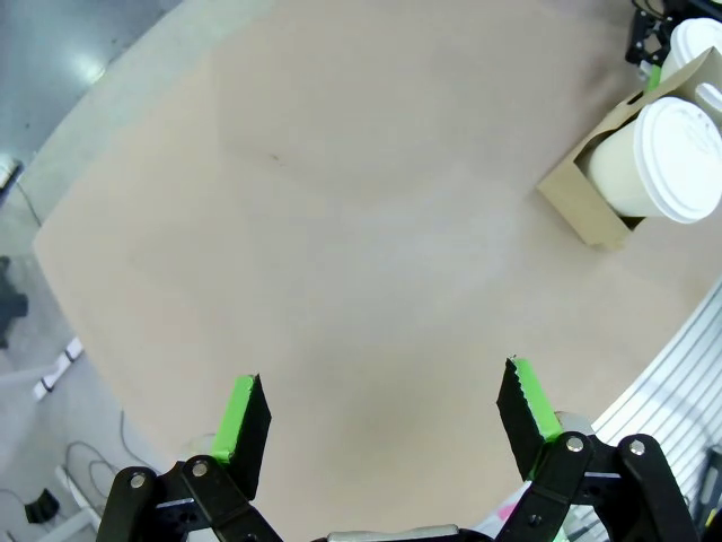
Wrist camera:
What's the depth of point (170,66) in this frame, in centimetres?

139.6 centimetres

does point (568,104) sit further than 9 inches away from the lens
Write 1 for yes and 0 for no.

1

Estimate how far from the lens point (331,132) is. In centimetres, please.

40.2 centimetres

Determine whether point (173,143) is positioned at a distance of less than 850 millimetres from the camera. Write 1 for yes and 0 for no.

1

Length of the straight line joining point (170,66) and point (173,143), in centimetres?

133.6 centimetres

